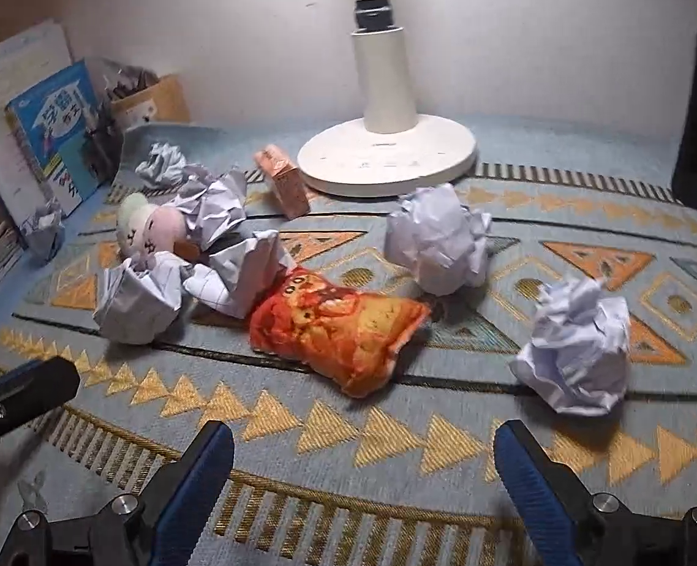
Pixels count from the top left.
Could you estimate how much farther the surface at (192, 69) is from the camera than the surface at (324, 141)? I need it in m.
0.056
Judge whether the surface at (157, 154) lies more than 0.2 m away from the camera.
Yep.
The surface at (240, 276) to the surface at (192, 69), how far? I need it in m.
0.372
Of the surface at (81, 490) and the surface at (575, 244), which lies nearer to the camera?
surface at (81, 490)
